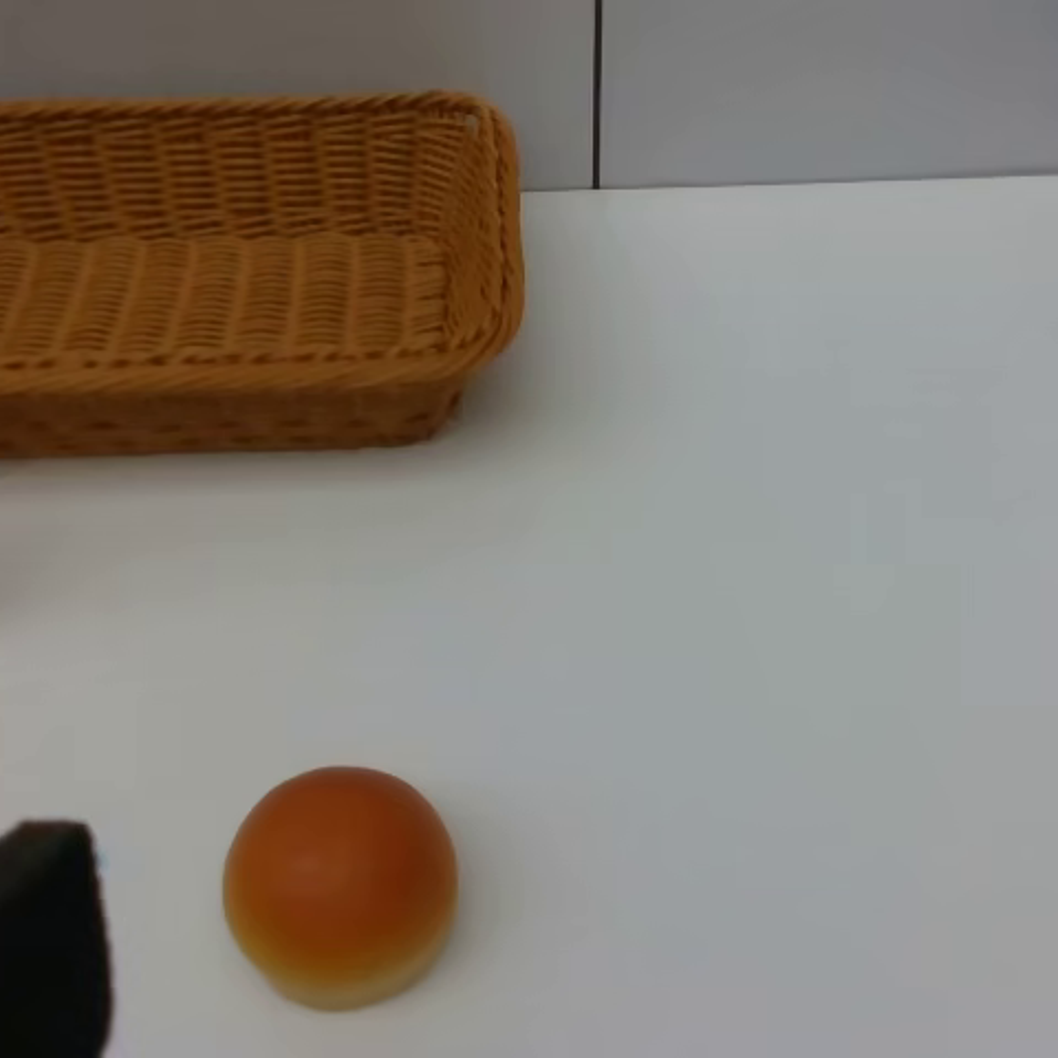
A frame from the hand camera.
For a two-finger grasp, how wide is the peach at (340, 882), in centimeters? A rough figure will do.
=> 7
